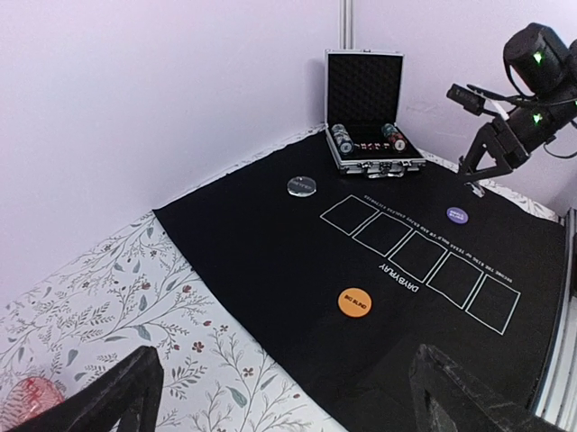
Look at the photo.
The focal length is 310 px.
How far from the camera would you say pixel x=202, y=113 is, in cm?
59.8 centimeters
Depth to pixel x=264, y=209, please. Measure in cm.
59.3 centimeters
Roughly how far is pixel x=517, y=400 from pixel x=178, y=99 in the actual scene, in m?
0.745 meters
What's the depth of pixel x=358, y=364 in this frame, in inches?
13.7 inches
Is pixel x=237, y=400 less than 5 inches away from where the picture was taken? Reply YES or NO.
NO
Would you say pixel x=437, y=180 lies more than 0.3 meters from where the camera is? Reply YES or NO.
YES
